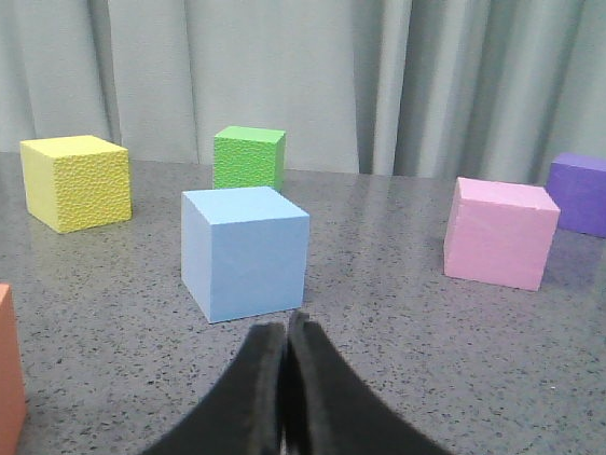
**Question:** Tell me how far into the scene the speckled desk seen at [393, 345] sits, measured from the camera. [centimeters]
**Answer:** About 29.3 centimeters

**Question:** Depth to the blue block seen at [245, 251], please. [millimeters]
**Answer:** About 293 millimeters

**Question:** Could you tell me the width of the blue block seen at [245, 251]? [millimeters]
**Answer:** About 81 millimeters

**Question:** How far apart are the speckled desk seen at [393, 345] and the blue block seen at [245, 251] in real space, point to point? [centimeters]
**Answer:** About 9.7 centimeters

